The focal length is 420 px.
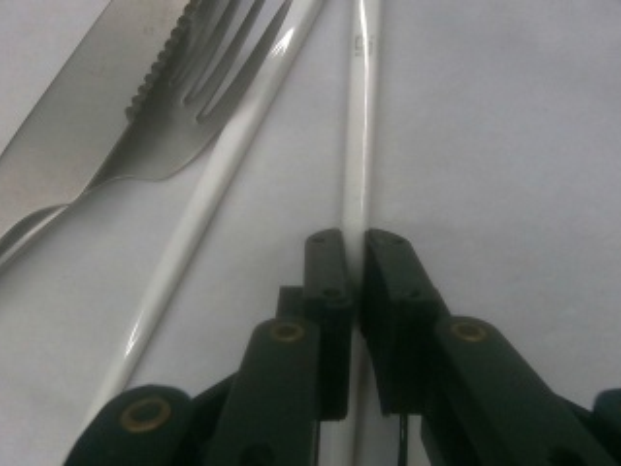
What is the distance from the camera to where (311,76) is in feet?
0.366

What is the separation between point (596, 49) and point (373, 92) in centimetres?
5.6

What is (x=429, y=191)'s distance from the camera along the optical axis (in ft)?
0.358

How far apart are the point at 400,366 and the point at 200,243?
66mm

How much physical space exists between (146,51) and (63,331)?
8.0 cm

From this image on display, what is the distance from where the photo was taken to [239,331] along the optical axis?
0.115m

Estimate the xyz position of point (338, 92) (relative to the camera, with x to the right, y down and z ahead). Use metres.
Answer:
(0.007, -0.037, 0.111)

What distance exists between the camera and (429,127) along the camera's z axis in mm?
109

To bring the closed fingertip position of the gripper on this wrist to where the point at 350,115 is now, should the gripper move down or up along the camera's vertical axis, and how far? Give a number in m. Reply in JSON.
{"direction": "up", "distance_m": 0.037}

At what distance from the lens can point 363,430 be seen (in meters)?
0.095

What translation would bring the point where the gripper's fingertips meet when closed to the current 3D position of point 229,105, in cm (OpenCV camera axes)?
(-3.2, -4.1, 0.1)

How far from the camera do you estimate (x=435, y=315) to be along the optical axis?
0.070 meters

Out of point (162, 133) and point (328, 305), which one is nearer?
point (328, 305)

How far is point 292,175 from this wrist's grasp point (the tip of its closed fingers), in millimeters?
26

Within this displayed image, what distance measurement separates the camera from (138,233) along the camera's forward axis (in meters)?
0.117

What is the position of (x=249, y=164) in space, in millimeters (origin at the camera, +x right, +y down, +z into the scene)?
(-16, -19, 114)

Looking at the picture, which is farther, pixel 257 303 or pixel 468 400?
pixel 257 303

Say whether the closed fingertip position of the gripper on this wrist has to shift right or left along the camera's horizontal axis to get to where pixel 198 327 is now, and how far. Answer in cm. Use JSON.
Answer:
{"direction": "left", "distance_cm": 4.1}

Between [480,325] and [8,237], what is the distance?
11.5 centimetres

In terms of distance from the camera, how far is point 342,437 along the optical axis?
0.322 ft

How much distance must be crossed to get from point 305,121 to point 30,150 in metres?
0.069

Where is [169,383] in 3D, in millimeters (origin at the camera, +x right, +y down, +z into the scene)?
(-39, 42, 118)

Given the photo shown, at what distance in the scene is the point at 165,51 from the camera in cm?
10.3

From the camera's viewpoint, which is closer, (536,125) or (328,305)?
(328,305)

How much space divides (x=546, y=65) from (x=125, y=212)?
118 mm
